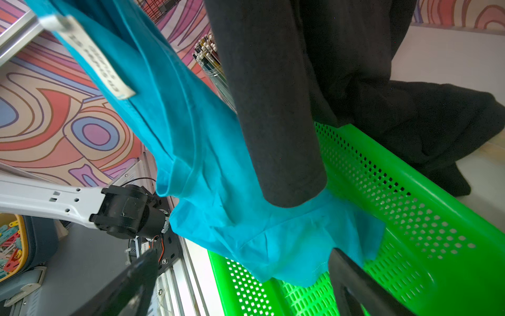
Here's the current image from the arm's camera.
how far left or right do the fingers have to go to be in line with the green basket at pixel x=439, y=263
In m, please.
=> Looks like 0.225m to the right.
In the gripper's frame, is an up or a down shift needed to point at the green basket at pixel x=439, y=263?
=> It's down.
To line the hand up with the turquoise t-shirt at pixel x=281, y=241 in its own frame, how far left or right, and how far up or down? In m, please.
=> Go 0.036m to the right and 0.059m down.
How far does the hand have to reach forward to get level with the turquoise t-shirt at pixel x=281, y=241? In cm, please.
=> About 5.9cm, forward only.
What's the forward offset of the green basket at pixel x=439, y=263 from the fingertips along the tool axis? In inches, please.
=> I'd say 2.8in.
